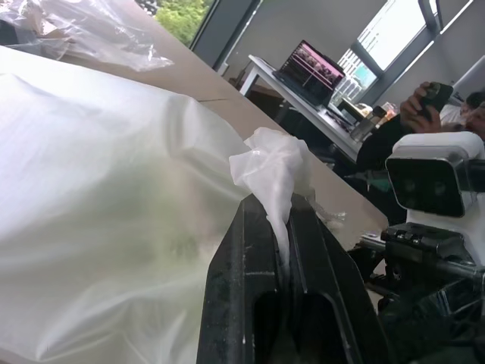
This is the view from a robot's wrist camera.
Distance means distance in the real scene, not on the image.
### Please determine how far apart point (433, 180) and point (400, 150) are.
2.3 centimeters

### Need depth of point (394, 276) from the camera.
16.8 centimeters

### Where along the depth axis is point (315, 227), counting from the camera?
6.9 centimeters

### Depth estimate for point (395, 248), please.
16.5 centimeters

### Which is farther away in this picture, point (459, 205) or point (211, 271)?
point (459, 205)

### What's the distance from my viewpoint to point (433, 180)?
15.7 centimeters

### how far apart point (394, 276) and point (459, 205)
5.1 centimeters

